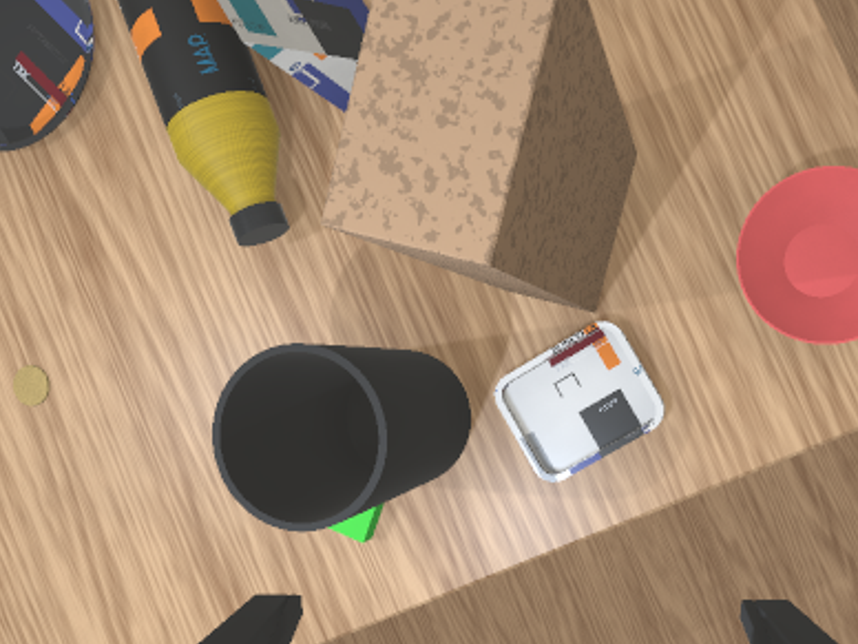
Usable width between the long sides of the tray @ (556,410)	57mm
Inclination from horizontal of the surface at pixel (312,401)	90 deg
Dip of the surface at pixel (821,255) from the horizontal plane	0 deg
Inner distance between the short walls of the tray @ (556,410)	70mm
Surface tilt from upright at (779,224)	48 deg
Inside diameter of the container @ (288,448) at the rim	73mm
